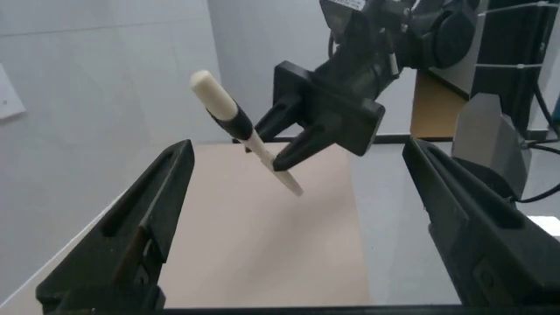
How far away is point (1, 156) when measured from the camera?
0.45m

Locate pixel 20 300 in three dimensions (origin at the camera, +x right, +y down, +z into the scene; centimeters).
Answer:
(-41.4, 22.0, 45.2)

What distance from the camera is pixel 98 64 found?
25.79 inches

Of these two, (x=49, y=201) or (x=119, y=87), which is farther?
(x=119, y=87)

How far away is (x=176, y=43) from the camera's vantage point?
3.344ft

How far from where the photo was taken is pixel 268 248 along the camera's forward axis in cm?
50.8

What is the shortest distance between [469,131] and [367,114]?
185 millimetres

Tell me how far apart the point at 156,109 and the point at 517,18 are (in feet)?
2.89

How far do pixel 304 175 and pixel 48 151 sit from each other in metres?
0.54

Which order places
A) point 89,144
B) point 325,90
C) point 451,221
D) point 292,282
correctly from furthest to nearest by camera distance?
point 89,144 > point 292,282 > point 325,90 > point 451,221

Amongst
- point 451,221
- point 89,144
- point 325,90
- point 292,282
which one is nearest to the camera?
point 451,221

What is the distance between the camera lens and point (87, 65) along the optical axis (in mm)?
623

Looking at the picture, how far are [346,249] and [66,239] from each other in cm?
54.8

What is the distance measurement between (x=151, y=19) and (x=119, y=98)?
12.03 inches

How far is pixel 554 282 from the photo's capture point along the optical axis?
64mm

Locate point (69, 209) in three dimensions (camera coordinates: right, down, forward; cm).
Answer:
(-42.6, 9.5, 57.4)

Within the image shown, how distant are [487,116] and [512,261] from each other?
32.8cm

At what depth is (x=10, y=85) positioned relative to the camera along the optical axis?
46.3cm

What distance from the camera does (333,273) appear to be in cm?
44.5

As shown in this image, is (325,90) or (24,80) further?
(24,80)

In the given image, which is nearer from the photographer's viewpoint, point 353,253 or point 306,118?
point 306,118

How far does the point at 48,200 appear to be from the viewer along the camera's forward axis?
529mm

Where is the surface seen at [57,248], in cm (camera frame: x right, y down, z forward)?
(-42.9, 16.6, 54.5)
